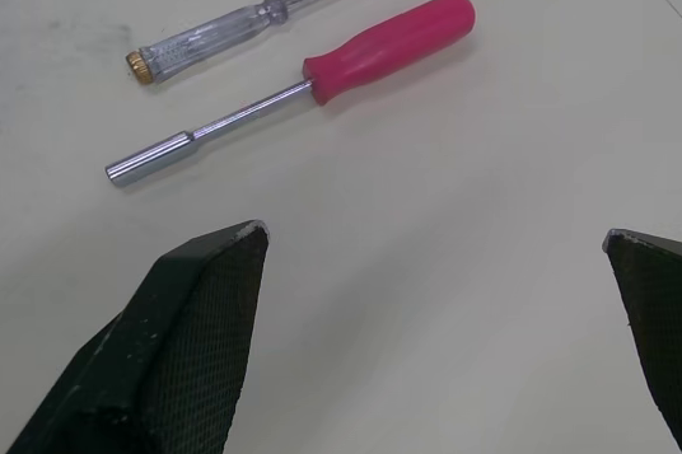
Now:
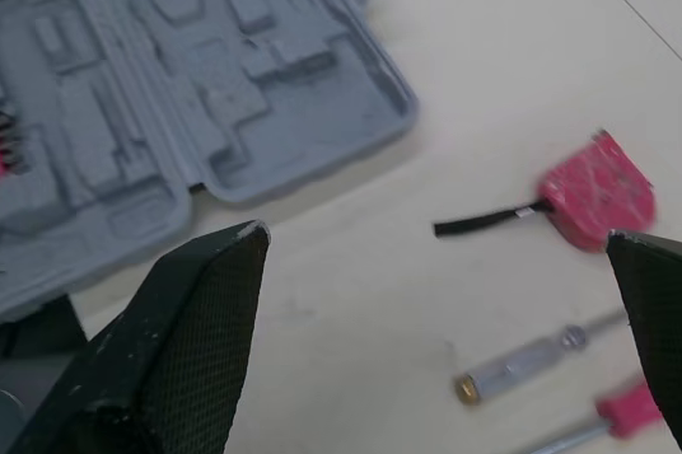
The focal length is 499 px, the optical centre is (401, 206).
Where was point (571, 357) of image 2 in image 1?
[275, 34]
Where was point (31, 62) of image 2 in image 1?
out of view
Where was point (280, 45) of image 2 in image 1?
out of view
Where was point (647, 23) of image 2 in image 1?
out of view
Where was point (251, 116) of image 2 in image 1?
out of view
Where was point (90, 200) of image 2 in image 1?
out of view
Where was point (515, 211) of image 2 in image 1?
out of view
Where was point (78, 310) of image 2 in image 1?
out of view
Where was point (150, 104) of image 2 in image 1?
out of view
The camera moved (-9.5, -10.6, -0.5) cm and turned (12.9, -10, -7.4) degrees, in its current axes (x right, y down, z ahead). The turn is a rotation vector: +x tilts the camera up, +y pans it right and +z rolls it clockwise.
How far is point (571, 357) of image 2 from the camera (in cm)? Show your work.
Match in image 1: (275, 34)
Lens distortion: small
Without the rotation = (275, 34) rotated by (-12.9, 10, 7.4) degrees = (383, 147)
Disparity in y = 147 - 357 = -210 px
Pixels from centre = 147 - 206 = -59 px
Depth = (focal length × move down - pixels from centre × move ahead) / disparity = (499 × (-10.6) - (-59) × (-0.5)) / (-210) = (-5289.4 - 29.5) / (-210) = -5318.9 / (-210) = 25.3 cm
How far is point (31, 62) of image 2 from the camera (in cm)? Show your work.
Match in image 1: out of view, so can't triangulate
Estimated depth ≈ 26.7 cm
